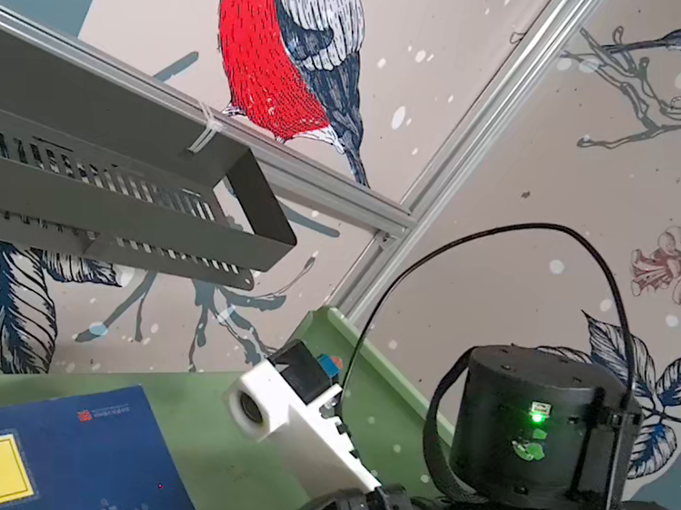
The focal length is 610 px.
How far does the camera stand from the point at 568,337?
2.760 ft

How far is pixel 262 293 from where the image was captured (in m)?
0.872

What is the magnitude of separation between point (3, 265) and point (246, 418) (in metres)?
0.364

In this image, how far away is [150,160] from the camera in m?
0.558

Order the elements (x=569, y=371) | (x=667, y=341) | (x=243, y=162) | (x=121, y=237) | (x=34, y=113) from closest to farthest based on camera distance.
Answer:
(x=569, y=371), (x=121, y=237), (x=34, y=113), (x=243, y=162), (x=667, y=341)

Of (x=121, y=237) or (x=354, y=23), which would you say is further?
(x=354, y=23)

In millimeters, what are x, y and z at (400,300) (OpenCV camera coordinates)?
(79, 66, 966)

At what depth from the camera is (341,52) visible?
2.338 ft

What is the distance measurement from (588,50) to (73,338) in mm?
711

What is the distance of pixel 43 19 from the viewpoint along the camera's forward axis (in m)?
0.461

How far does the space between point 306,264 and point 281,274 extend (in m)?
0.045

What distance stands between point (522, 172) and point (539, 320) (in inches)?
7.19

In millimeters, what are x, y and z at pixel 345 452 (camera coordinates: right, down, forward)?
(2, 91, 305)

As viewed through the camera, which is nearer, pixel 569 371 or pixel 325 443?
pixel 325 443

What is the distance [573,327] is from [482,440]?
56.2 cm

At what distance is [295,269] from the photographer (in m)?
0.894

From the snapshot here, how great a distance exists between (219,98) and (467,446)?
42.7 cm

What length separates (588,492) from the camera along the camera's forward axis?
314 mm

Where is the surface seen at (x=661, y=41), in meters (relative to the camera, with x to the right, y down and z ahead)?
(0.342, -0.217, 0.858)

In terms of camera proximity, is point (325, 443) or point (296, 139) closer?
point (325, 443)

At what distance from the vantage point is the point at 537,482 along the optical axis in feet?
1.009

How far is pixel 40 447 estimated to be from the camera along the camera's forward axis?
0.259 meters

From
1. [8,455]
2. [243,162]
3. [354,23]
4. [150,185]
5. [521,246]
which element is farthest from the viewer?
[521,246]
